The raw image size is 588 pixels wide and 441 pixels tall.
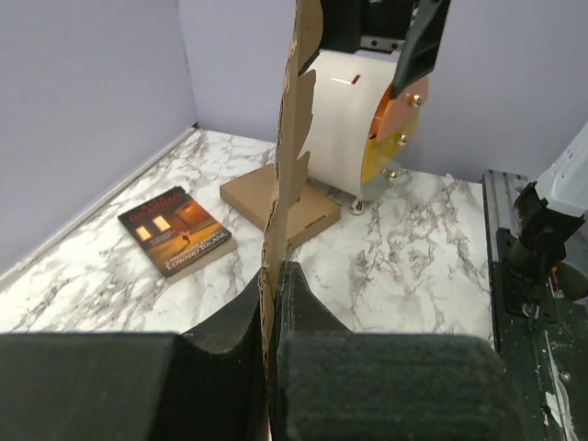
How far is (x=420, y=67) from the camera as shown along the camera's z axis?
1.009ft

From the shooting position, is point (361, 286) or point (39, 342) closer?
point (39, 342)

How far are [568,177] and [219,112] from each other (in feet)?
2.59

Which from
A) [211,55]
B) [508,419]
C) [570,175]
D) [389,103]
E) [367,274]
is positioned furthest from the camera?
[211,55]

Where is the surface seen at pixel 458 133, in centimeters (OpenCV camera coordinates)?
(35.7, -20.3, 79.1)

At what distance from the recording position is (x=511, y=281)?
0.57 m

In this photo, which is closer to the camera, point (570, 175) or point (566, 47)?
point (570, 175)

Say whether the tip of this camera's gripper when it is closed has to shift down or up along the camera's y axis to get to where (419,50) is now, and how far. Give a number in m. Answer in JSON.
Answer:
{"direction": "up", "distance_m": 0.163}

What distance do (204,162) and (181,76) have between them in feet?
0.79

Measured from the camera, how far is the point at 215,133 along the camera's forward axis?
3.056 ft

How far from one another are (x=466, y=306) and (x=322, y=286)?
0.721ft

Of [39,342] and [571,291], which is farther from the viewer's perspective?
[571,291]

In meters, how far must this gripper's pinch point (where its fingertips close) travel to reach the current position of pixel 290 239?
0.45

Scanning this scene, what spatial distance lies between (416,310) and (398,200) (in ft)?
0.88

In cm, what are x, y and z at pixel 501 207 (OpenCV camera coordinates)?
(41.3, -3.7, 72.6)

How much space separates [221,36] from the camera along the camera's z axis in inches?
32.48

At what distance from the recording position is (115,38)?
0.67 meters

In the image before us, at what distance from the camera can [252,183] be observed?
711mm

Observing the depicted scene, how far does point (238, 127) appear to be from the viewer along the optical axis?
971 millimetres

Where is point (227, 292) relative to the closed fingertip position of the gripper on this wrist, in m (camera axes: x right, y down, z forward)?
(-0.099, 0.084, 0.399)

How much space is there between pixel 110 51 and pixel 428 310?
0.72 m

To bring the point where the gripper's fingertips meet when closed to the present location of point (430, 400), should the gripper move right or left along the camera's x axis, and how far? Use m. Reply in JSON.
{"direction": "right", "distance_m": 0.018}

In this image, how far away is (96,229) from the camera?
2.122ft

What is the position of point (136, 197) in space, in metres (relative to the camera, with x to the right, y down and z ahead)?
(-0.324, -0.057, 0.721)

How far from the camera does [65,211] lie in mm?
659

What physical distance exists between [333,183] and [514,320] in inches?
14.27

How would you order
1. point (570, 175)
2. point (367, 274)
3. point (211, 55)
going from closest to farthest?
point (570, 175), point (367, 274), point (211, 55)
